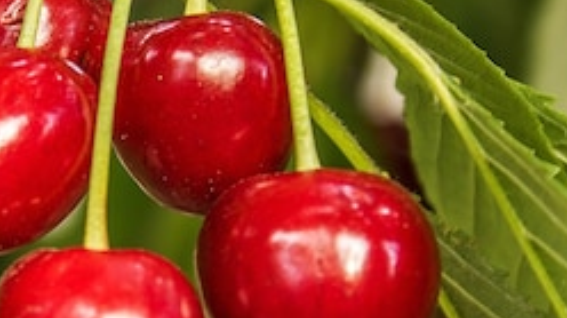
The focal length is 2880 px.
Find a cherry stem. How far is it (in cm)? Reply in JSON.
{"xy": [110, 69], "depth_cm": 27.4}
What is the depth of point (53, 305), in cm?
27.0
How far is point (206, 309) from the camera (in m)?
0.282
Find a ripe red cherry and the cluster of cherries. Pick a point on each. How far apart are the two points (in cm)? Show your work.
Ripe red cherry: pixel (318, 280), depth: about 26.9 cm
Cluster of cherries: pixel (190, 154), depth: about 28.3 cm
Gap across the image: about 1.6 cm
Depth gap = 28.3 - 26.9 = 1.4 cm
Straight-line distance = sqrt(gap across the image^2 + depth gap^2) = sqrt(1.6^2 + 1.4^2) = 2.1 cm
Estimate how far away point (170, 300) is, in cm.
27.1
